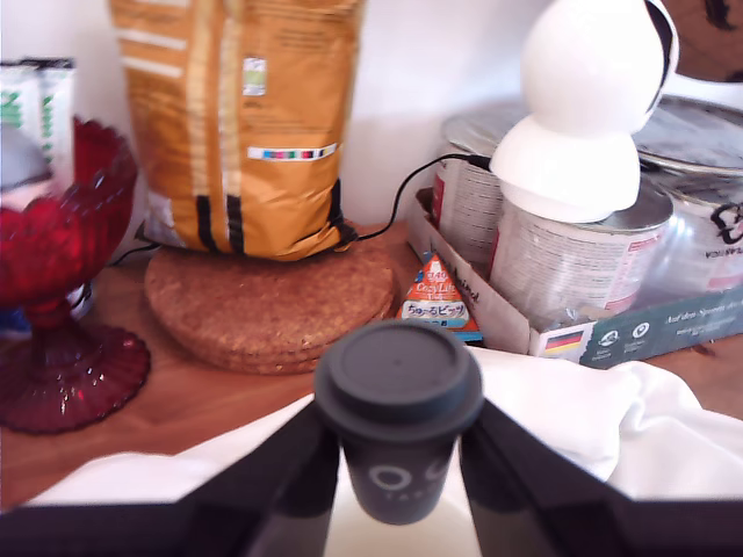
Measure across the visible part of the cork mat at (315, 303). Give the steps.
Actual span ≈ 17.3 cm
Edges: (154, 316), (402, 297)
Apparent span = √((402 − 154)² + (316 − 297)²) = 249 px
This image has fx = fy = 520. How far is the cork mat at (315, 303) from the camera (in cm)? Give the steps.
Distance from the camera = focal length × actual span / apparent span = 520 × 17.3 / 249 = 36.1 cm
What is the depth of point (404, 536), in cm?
20.1
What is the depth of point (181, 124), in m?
0.317
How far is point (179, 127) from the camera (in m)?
0.318
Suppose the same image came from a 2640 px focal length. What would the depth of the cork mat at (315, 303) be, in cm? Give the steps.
Distance from the camera = focal length × actual span / apparent span = 2640 × 17.3 / 249 = 183.4 cm
